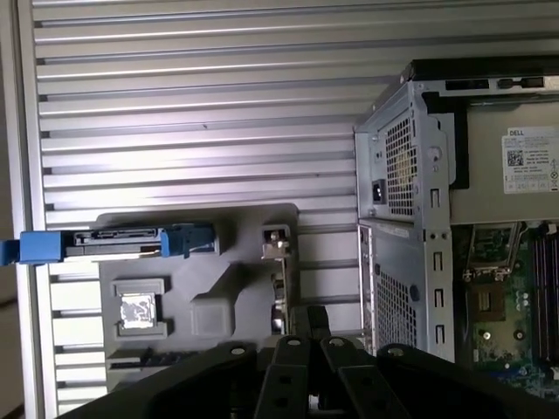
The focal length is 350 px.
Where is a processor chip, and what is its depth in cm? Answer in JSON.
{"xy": [136, 305], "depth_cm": 36.0}
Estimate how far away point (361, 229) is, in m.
0.36
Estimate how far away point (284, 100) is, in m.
0.37
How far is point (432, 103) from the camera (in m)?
0.21
